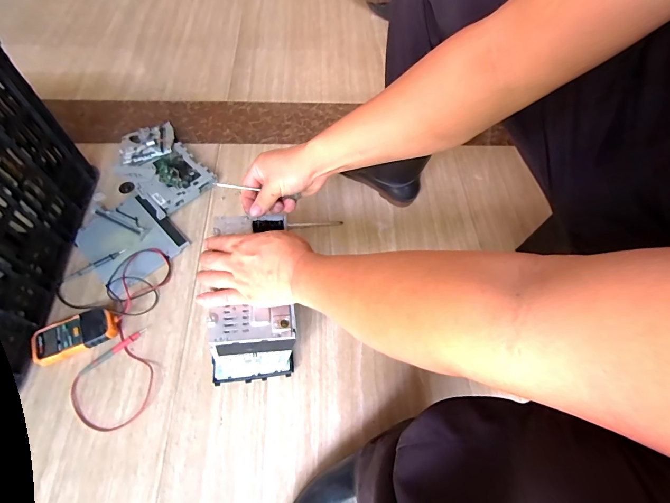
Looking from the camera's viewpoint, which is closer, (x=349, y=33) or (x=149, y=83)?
(x=149, y=83)

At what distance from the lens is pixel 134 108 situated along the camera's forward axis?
867mm

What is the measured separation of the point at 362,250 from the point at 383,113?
326 mm

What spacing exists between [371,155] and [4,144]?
1.847 ft

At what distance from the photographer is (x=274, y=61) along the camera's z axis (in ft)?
3.287

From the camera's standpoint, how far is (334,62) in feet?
3.322

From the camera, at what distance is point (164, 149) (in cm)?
75.9

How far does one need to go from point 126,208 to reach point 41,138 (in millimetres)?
175

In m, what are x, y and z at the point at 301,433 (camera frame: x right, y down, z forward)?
(-0.052, 0.283, 0.534)

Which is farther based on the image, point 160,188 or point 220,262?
point 160,188

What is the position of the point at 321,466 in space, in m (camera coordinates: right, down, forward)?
(-0.020, 0.320, 0.512)

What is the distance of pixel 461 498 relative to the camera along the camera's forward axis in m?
0.182

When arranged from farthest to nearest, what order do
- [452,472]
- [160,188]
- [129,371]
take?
[160,188]
[129,371]
[452,472]

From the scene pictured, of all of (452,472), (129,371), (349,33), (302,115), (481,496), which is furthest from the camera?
(349,33)

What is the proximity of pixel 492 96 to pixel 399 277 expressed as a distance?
229 mm

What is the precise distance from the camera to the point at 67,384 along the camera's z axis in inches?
21.87

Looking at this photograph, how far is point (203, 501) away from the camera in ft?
1.614

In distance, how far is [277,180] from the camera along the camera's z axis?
1.444ft

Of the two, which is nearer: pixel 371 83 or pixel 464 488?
pixel 464 488

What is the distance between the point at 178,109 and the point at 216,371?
684mm

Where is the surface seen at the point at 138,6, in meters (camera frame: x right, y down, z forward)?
(-0.661, -0.822, 1.154)

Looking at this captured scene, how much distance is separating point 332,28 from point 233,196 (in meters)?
0.723

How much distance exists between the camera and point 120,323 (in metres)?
0.595
